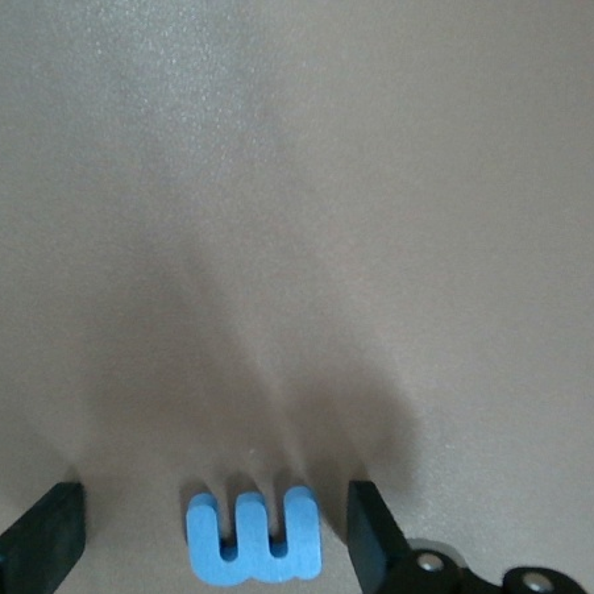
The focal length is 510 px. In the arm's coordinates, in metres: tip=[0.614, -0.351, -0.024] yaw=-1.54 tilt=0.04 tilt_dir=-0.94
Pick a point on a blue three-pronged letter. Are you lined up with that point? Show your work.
Blue three-pronged letter: at (254, 538)
Going straight down, the gripper lands at: (215, 514)
Offset right in the picture ≈ 0.012 m
Offset up in the picture ≈ 0.005 m (measured in the arm's xy plane; from this camera angle, the point appears below the landing spot)
Picture right, in the arm's axes = (cos(yaw), sin(yaw)) = (cos(-1.54), sin(-1.54)) = (0.031, -1.000)
Picture up, in the arm's axes = (-sin(yaw), cos(yaw)) = (1.000, 0.031)
Move = offset right · picture right + offset up · picture up = 0.012 · (0.031, -1.000) + 0.005 · (1.000, 0.031) = (0.005, -0.012) m
Target = tip + move = (0.614, -0.351) + (0.005, -0.012) = (0.619, -0.363) m
Distance to move = √(0.005² + (-0.012)²) = 0.013 m
Lined up (within 0.02 m)? 0.013 < 0.02, so yes
